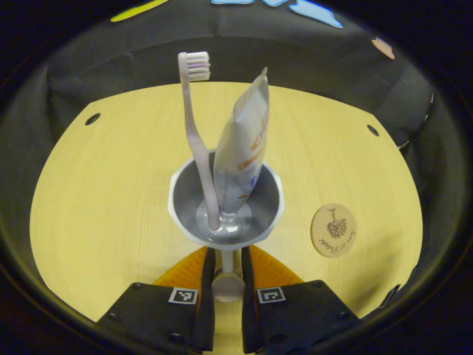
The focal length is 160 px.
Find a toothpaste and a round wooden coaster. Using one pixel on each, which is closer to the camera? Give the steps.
Toothpaste: at (240, 152), depth ≈ 7.2 cm
Round wooden coaster: at (334, 225), depth ≈ 19.7 cm
Comparison: 7.2 < 19.7
Answer: toothpaste
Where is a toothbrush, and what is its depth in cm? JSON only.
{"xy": [194, 64], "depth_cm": 6.6}
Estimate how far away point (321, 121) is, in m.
0.321
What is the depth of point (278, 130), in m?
0.285
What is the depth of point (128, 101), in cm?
34.1
